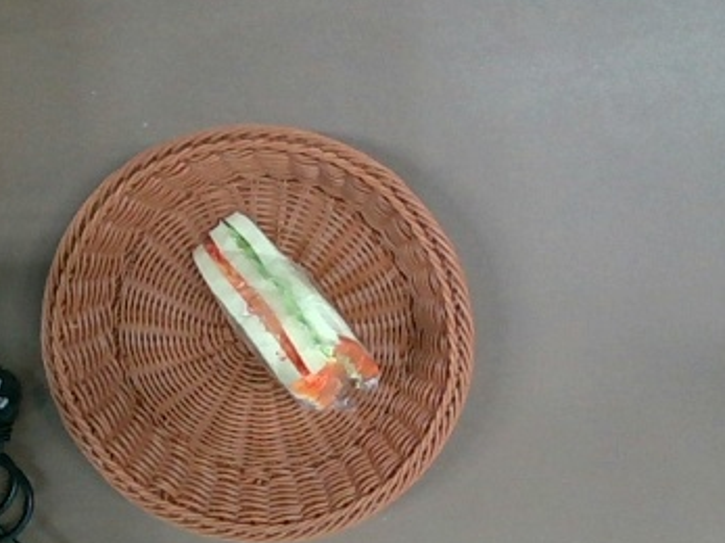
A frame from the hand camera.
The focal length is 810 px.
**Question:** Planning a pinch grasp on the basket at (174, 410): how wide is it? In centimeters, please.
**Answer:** Roughly 29.1 centimetres.

